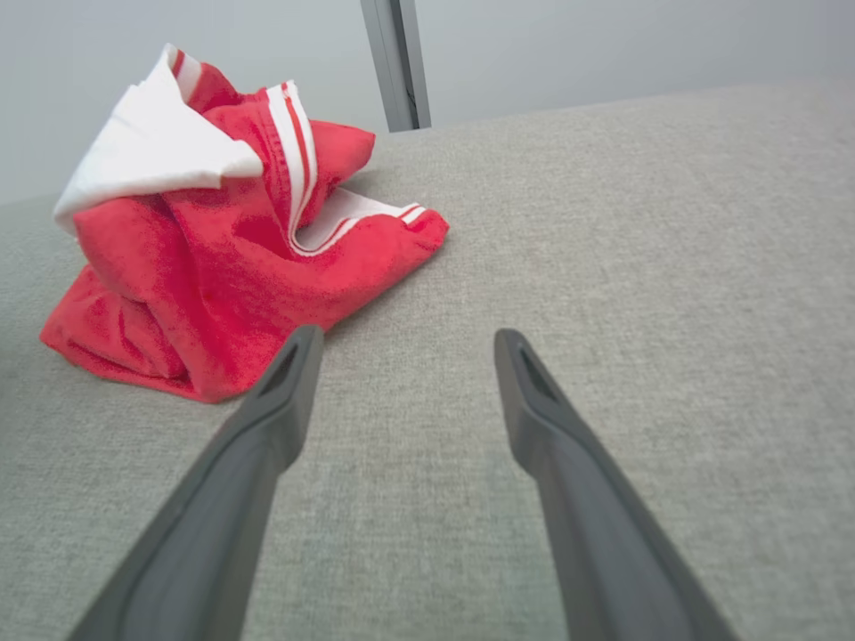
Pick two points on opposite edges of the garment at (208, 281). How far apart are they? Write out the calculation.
Real size ≈ 13.6 cm
Opposite edges: (142, 384), (313, 121)
Apparent size = √((313 − 142)² + (384 − 121)²) = 314 px
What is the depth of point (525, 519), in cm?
11.9
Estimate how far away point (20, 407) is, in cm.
18.3
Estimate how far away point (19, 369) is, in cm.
20.1
